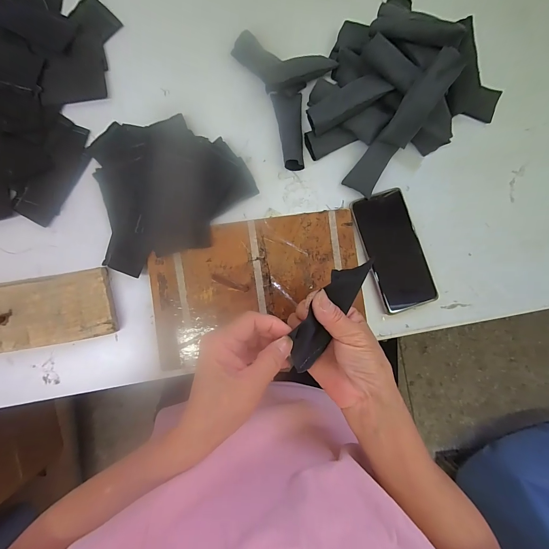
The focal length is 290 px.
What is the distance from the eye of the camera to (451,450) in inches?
44.48

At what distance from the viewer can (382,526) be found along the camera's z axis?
0.216m

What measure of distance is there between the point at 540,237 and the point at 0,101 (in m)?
0.765

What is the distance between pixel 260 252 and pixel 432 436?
123.6cm

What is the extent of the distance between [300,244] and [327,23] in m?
0.331

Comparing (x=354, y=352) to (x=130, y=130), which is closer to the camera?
(x=354, y=352)

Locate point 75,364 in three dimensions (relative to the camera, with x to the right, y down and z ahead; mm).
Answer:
(-261, 118, 379)

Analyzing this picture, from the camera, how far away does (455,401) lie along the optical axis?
3.818ft

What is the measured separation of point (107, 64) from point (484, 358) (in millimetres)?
1472

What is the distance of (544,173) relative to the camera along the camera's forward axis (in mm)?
424

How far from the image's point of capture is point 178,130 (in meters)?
0.388

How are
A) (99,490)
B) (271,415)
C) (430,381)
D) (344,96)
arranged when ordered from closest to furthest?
(99,490)
(271,415)
(344,96)
(430,381)

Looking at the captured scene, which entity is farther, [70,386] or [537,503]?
[537,503]

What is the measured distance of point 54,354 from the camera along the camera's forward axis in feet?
1.243

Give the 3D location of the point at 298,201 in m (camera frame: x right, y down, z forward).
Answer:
(0.033, -0.101, 0.401)

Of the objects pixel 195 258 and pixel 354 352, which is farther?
pixel 195 258

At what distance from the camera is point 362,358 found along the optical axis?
0.810 feet

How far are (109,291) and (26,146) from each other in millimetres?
221

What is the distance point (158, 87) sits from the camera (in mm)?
398

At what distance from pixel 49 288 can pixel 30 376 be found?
4.79 inches

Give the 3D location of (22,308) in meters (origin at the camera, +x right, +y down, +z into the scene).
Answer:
(-0.314, 0.042, 0.361)

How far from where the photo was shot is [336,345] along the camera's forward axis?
257mm

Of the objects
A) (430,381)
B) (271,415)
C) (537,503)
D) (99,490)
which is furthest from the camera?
(430,381)
